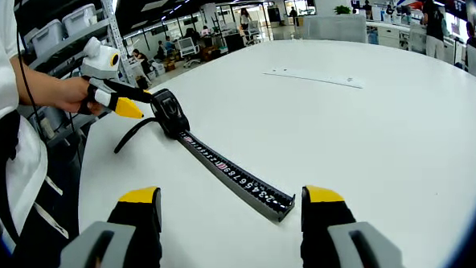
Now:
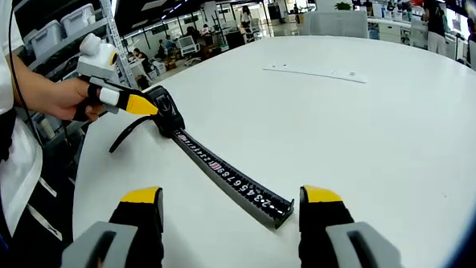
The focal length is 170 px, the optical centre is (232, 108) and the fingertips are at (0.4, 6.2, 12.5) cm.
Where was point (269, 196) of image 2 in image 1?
[273, 192]
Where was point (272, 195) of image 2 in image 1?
[275, 192]
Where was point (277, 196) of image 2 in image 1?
[280, 192]
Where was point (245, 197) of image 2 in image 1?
[251, 193]
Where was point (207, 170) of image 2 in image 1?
[214, 169]
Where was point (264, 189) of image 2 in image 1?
[268, 186]
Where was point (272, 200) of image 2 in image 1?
[275, 196]
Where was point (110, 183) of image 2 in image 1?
[115, 182]
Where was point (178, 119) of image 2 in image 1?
[184, 121]
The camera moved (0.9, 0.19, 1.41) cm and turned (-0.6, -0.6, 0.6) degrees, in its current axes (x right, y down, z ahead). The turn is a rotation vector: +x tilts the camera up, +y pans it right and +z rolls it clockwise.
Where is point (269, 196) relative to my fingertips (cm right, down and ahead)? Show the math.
In image 1: (273, 192)
Lens distortion: too large to triangulate
Depth by eye ≈ 13.6 cm
Right of the camera ≈ 3.3 cm
Down from the camera ≈ 7.9 cm
Offset = (right, down, depth) - fingertips = (3.3, 7.9, 13.6) - (0.4, 6.2, 12.5) = (2.9, 1.7, 1.1) cm
Between the fingers? maybe
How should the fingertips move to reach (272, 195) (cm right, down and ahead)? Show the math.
In image 1: (275, 192)
Lens distortion: too large to triangulate
Depth by eye ≈ 13.6 cm
Right of the camera ≈ 3.6 cm
Down from the camera ≈ 7.9 cm
Offset = (right, down, depth) - fingertips = (3.6, 7.9, 13.6) - (0.4, 6.2, 12.5) = (3.2, 1.7, 1.1) cm
Between the fingers? maybe
